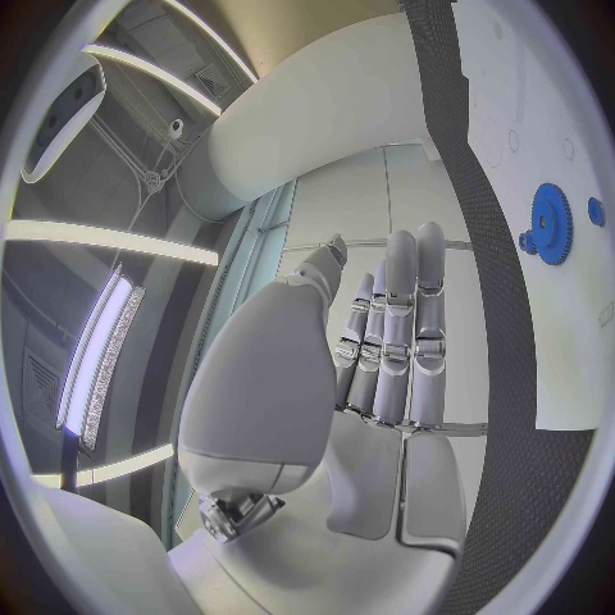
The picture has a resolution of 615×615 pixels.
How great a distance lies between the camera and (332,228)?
4.005 ft

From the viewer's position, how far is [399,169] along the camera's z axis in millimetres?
1137

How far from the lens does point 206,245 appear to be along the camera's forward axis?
176.8 centimetres

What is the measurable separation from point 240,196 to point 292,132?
82.8cm

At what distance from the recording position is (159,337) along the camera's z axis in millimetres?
1121

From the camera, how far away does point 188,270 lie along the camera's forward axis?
1.441m

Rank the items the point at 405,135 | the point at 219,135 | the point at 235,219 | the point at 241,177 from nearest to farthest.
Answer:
the point at 405,135, the point at 219,135, the point at 241,177, the point at 235,219

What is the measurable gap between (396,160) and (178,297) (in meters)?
2.133

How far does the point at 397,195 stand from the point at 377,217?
23.0cm

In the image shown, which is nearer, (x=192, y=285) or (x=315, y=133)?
(x=315, y=133)

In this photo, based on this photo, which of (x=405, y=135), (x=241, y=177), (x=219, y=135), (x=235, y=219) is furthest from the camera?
(x=235, y=219)

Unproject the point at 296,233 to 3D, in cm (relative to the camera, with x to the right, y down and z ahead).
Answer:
(-11.3, -48.5, 136.4)

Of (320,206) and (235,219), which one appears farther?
(235,219)

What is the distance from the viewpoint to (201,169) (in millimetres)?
1265

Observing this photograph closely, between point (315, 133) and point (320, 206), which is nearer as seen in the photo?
point (315, 133)

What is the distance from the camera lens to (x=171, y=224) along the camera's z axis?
57.10 inches

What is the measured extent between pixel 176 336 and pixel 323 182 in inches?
67.24

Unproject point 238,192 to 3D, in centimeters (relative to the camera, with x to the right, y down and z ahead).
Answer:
(-70.4, -91.2, 149.6)

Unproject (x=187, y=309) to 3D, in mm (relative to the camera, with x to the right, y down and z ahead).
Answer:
(-1120, 5, 1366)

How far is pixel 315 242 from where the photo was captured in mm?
1238

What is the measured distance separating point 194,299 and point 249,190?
3.176ft

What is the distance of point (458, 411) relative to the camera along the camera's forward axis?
0.610 m

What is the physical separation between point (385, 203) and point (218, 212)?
1706 mm
